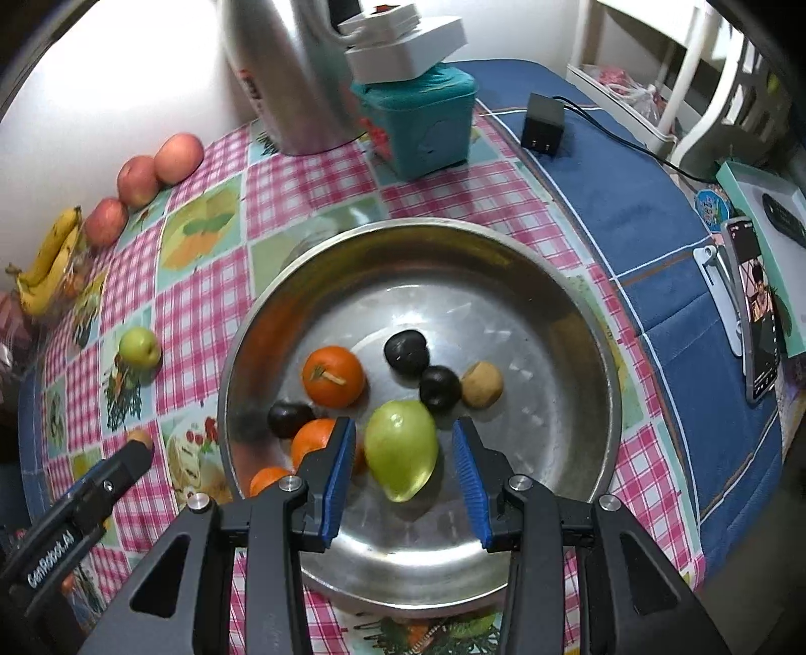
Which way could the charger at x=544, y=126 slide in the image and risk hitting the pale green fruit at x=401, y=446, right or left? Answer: Left.
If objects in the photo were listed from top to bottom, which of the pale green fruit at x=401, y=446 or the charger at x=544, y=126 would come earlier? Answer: The charger.
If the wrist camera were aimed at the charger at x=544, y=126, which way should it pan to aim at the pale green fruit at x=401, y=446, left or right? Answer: Left.
